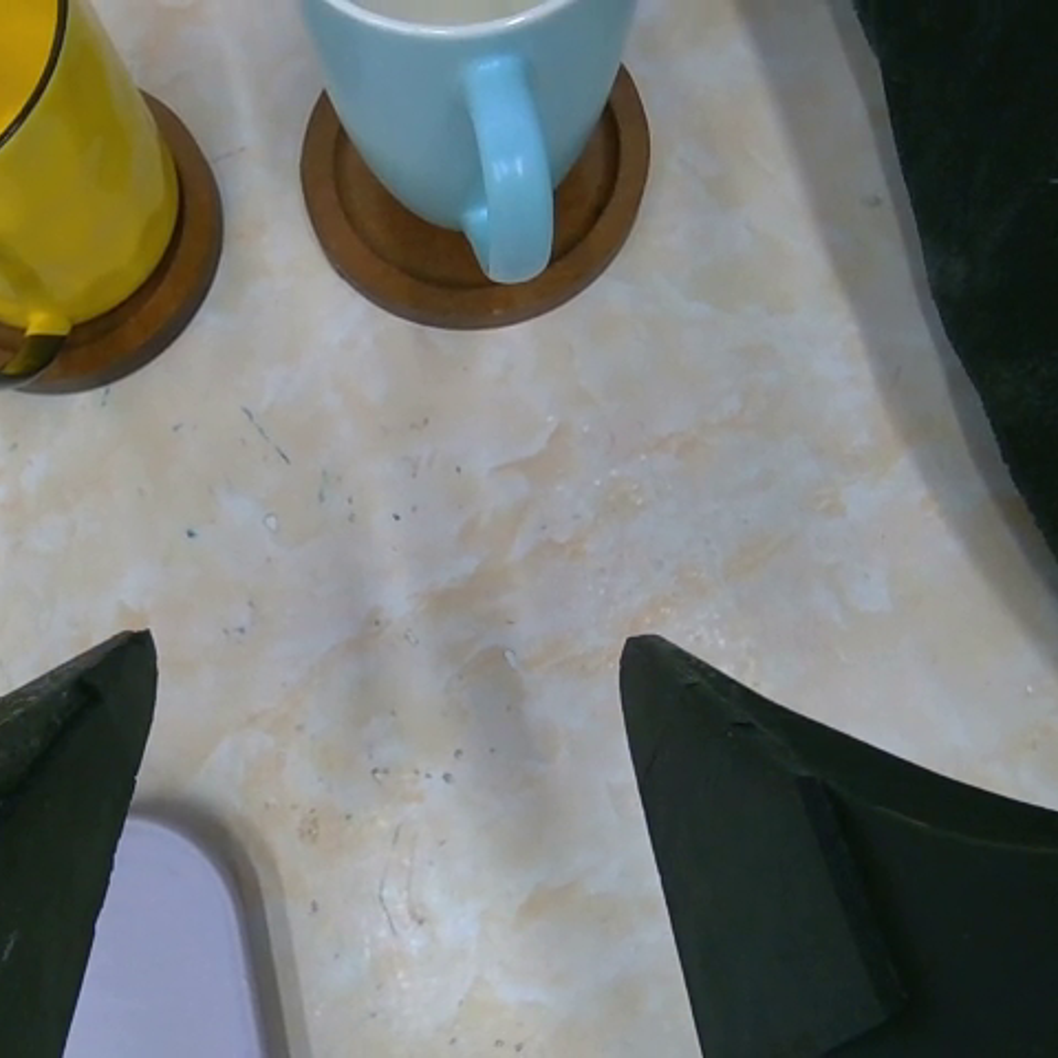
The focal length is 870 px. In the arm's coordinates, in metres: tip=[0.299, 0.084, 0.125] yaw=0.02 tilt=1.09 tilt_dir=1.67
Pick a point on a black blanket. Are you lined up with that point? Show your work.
Black blanket: pixel (999, 87)
Where the gripper would land, going straight down: (446, 681)
Gap right in the image ≈ 0.136 m
Gap up in the image ≈ 0.131 m
Image right, in the arm's axes = (cos(yaw), sin(yaw)) = (cos(0.02), sin(0.02)) = (1.000, 0.020)
Image up, in the arm's axes = (-sin(yaw), cos(yaw)) = (-0.020, 1.000)
Move = gap right × image right + gap up × image up = 0.136 × (1.000, 0.020) + 0.131 × (-0.020, 1.000) = (0.133, 0.134) m
Goal = tip + move = (0.299, 0.084) + (0.133, 0.134) = (0.432, 0.218) m
Length of the move = √(0.133² + 0.134²) = 0.189 m
Lined up (within 0.02 m)? 0.189 ≥ 0.02, so no
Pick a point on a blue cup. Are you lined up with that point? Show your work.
Blue cup: pixel (470, 100)
Where the gripper would land, going straight down: (446, 681)
Gap right in the image ≈ 0.015 m
Gap up in the image ≈ 0.111 m
Image right, in the arm's axes = (cos(yaw), sin(yaw)) = (cos(0.02), sin(0.02)) = (1.000, 0.020)
Image up, in the arm's axes = (-sin(yaw), cos(yaw)) = (-0.020, 1.000)
Move = gap right × image right + gap up × image up = 0.015 × (1.000, 0.020) + 0.111 × (-0.020, 1.000) = (0.013, 0.111) m
Goal = tip + move = (0.299, 0.084) + (0.013, 0.111) = (0.312, 0.195) m
Length of the move = √(0.013² + 0.111²) = 0.112 m
Lined up (within 0.02 m)? 0.112 ≥ 0.02, so no
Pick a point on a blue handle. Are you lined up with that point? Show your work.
Blue handle: pixel (510, 225)
Where the gripper would land, going straight down: (446, 681)
Gap right in the image ≈ 0.023 m
Gap up in the image ≈ 0.086 m
Image right, in the arm's axes = (cos(yaw), sin(yaw)) = (cos(0.02), sin(0.02)) = (1.000, 0.020)
Image up, in the arm's axes = (-sin(yaw), cos(yaw)) = (-0.020, 1.000)
Move = gap right × image right + gap up × image up = 0.023 × (1.000, 0.020) + 0.086 × (-0.020, 1.000) = (0.021, 0.086) m
Goal = tip + move = (0.299, 0.084) + (0.021, 0.086) = (0.320, 0.170) m
Length of the move = √(0.021² + 0.086²) = 0.089 m
Lined up (within 0.02 m)? 0.089 ≥ 0.02, so no
